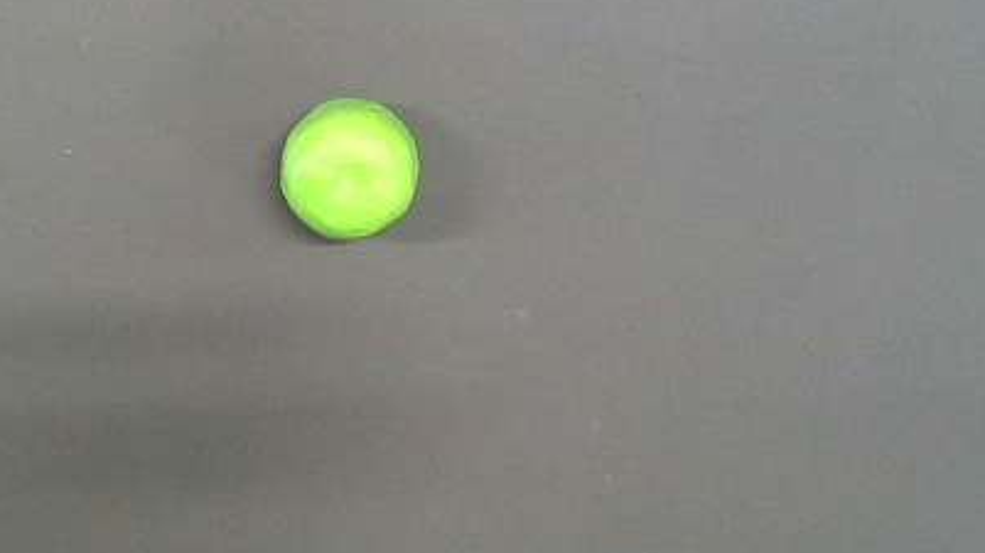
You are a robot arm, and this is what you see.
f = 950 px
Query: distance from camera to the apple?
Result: approximately 50.9 centimeters
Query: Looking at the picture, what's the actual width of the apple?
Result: approximately 7.8 centimeters
